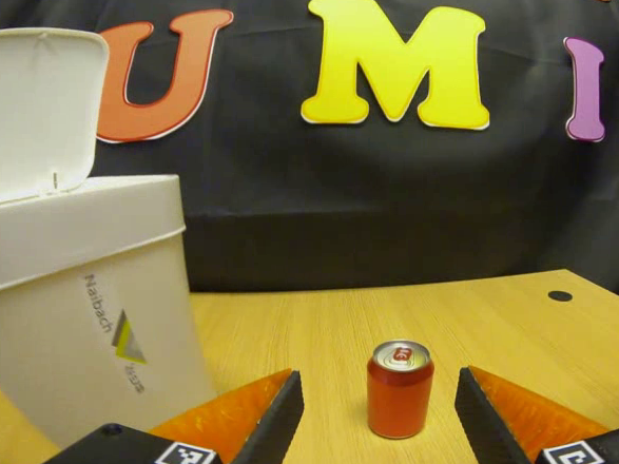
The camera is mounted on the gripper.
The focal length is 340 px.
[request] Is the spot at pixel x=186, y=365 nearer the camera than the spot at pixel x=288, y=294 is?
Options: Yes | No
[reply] Yes
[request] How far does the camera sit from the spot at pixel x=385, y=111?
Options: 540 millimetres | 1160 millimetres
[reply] 540 millimetres
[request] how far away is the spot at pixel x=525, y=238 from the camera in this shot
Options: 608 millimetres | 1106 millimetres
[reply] 608 millimetres
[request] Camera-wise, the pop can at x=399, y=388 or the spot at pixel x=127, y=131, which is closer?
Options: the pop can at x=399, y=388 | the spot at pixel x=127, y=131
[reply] the pop can at x=399, y=388
